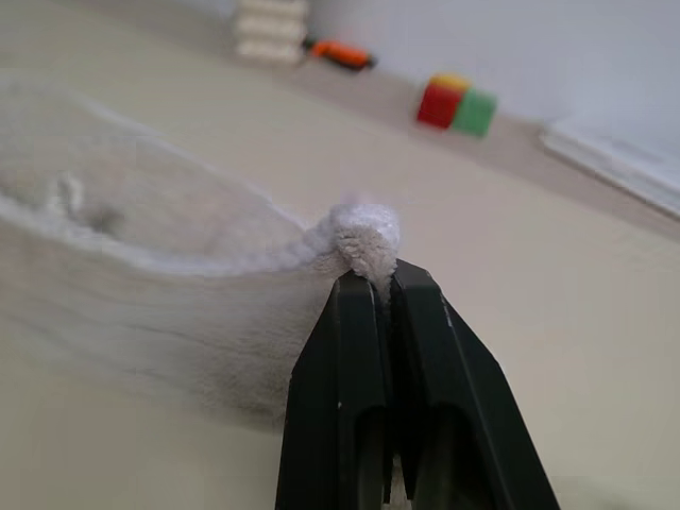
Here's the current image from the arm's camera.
Determine whether the surface at x=649, y=225 or the surface at x=414, y=305 is closer to the camera.
Answer: the surface at x=414, y=305
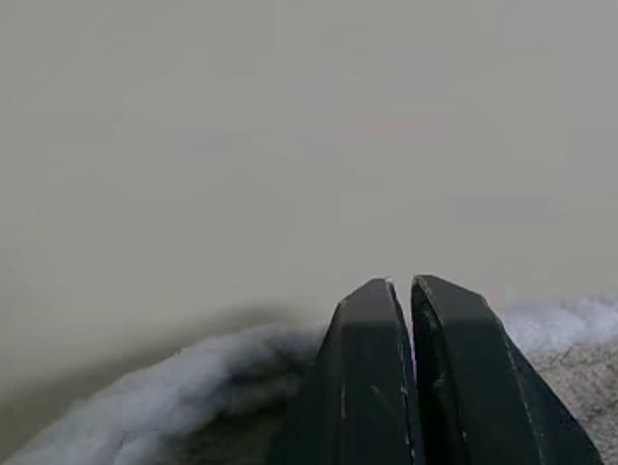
Determine whether the surface at x=470, y=455 or the surface at x=96, y=342 is closer to the camera.
Answer: the surface at x=470, y=455
